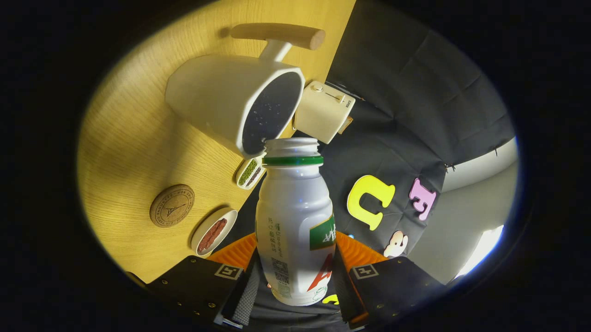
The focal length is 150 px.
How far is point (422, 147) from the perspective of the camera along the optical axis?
773mm

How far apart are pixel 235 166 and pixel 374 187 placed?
0.682 meters

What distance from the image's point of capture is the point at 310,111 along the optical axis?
0.394 m

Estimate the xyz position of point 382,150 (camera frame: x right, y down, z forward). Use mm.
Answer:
(465, -140, 746)

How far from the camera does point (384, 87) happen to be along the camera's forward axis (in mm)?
596

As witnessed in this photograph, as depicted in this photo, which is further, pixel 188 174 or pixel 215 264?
pixel 188 174

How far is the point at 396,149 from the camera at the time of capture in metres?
0.753

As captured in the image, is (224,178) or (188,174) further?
(224,178)

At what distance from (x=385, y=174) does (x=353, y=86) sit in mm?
606

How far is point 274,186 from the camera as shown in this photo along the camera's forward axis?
0.087m

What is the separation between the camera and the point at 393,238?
0.698 m

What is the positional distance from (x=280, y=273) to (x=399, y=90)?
0.926 metres

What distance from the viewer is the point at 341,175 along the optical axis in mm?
715

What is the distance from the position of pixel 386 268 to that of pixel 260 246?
0.088 m

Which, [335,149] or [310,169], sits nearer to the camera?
[310,169]

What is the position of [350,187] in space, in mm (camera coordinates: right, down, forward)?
(256, 88, 712)

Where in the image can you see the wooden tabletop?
(134, 138)

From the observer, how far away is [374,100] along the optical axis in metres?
0.728
